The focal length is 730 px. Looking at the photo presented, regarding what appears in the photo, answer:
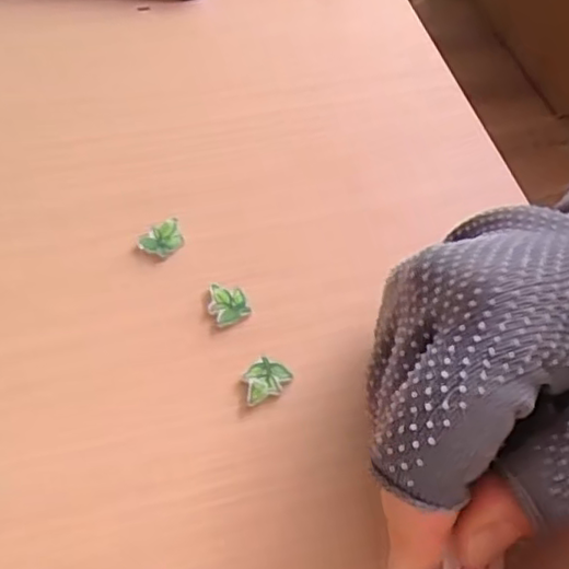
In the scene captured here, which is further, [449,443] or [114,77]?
[114,77]

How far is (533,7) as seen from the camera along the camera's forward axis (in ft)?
4.543

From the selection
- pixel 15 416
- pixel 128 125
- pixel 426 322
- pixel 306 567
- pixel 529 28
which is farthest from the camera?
pixel 529 28

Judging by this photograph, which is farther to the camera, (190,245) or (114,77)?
(114,77)

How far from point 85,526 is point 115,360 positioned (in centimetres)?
5.4

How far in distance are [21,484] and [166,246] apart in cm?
9.3

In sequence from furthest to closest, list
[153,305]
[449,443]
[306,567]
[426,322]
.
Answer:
[153,305]
[306,567]
[426,322]
[449,443]

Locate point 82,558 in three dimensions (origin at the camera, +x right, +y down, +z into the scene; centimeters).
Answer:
(-5.4, 7.5, 20.3)

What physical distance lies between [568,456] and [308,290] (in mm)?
111

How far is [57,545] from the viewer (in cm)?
20.5

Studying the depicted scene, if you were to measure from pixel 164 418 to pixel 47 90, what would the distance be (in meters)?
0.168

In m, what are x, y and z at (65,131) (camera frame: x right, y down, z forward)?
(-0.089, -0.063, 0.305)

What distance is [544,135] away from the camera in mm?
1330

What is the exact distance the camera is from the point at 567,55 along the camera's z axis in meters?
1.358

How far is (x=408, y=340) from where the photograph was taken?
18.1 centimetres

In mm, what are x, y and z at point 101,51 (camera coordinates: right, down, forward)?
(-83, -106, 338)

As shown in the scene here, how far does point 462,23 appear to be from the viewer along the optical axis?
59.10 inches

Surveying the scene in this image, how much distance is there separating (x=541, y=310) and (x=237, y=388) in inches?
4.17

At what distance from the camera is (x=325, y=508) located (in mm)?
209

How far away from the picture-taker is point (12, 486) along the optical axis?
0.216 m

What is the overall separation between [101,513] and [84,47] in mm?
218

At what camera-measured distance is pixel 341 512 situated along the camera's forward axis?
20.9 centimetres

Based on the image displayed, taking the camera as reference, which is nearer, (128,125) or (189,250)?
(189,250)
